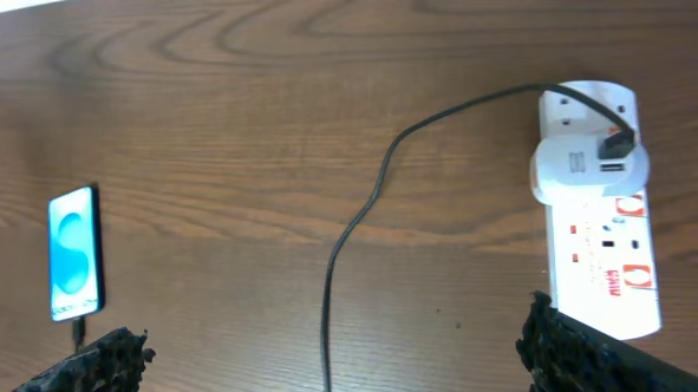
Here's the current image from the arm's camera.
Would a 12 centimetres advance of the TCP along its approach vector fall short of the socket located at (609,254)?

yes

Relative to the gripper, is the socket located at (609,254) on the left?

no

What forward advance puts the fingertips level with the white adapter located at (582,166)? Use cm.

I'd say 19.4 centimetres.

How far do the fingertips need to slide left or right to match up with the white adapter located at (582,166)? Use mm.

Just about 191 millimetres right.

